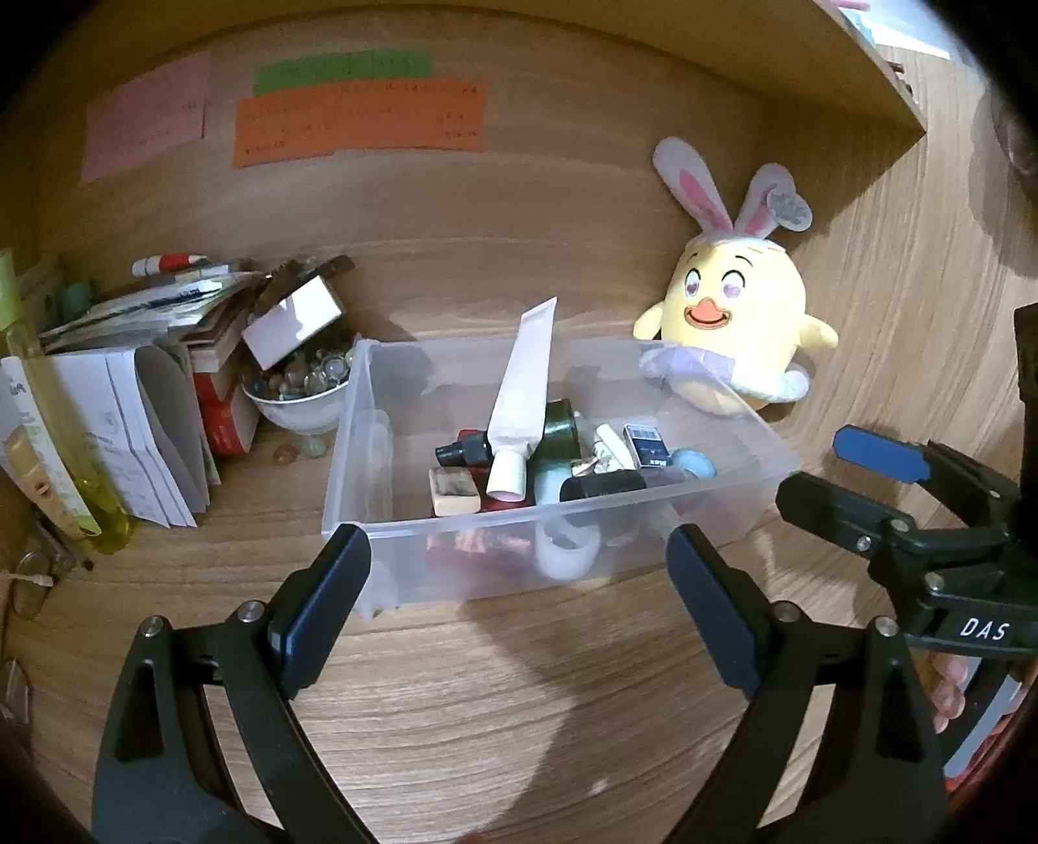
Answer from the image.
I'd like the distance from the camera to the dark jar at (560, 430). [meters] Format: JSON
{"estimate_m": 0.236}

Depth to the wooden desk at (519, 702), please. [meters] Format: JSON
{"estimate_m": 0.153}

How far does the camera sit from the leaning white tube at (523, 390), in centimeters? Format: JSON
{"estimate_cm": 24.4}

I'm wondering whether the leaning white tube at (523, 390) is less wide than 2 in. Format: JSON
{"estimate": true}

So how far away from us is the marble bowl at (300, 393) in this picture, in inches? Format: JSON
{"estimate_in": 9.6}

